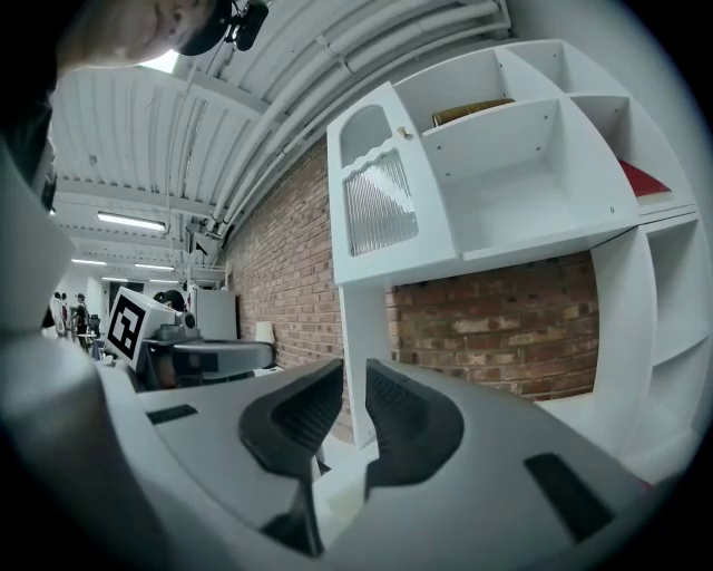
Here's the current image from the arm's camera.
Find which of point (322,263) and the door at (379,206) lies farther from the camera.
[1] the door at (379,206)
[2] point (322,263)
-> [2] point (322,263)
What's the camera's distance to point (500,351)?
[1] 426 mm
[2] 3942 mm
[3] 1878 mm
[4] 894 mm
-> [1] 426 mm
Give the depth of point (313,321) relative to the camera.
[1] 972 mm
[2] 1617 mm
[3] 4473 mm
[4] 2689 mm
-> [1] 972 mm
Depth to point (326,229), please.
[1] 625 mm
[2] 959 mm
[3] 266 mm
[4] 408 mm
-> [2] 959 mm
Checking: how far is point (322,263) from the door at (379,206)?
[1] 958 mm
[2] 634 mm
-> [2] 634 mm
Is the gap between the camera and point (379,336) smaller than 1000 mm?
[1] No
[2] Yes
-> [2] Yes
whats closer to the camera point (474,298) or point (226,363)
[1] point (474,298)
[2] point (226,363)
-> [2] point (226,363)
